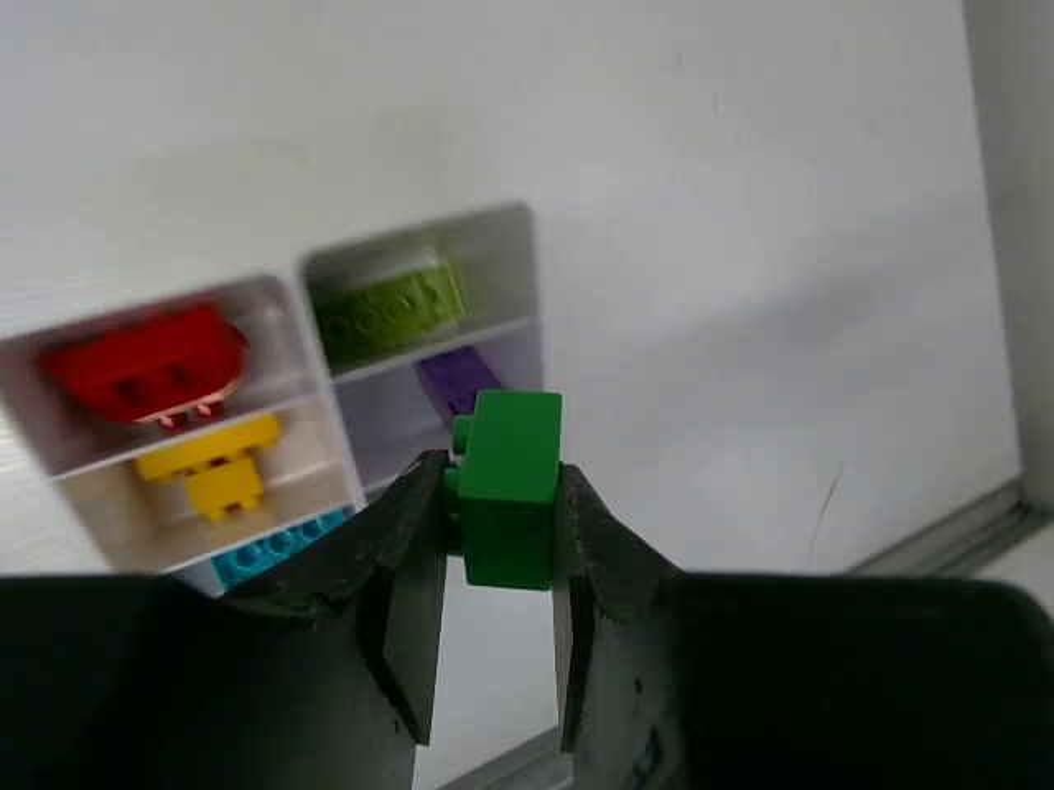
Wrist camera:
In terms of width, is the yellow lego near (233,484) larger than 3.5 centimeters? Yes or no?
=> No.
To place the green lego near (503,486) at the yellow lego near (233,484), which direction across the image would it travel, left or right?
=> left
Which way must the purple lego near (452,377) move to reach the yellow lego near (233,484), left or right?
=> left
